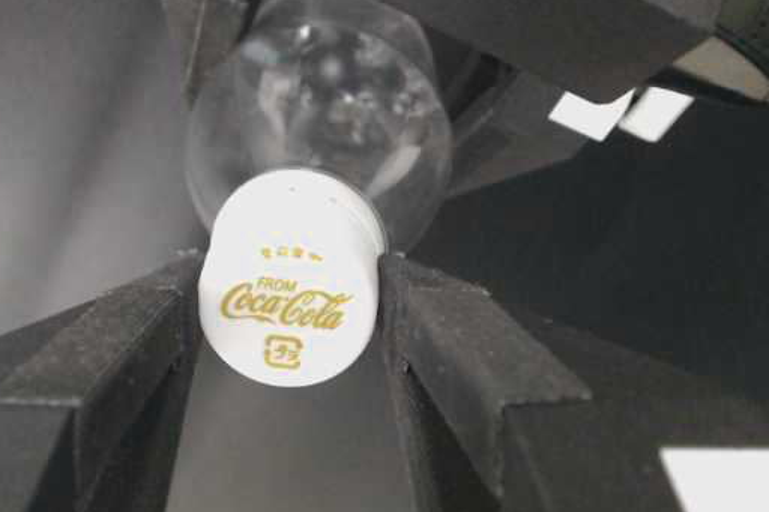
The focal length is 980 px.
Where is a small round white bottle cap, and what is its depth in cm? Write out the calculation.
Location: (289, 299)
Edge pixels: (277, 384), (303, 168)
Size in the image = sqrt((303 - 277)^2 + (384 - 168)^2) = 218 px
True size ≈ 3.7 cm
Distance from the camera = focal length * true size / size in the image = 980 * 3.7 / 218 = 16.6 cm
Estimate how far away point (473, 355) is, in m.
0.10
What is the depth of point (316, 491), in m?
0.40
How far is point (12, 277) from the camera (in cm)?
37.9
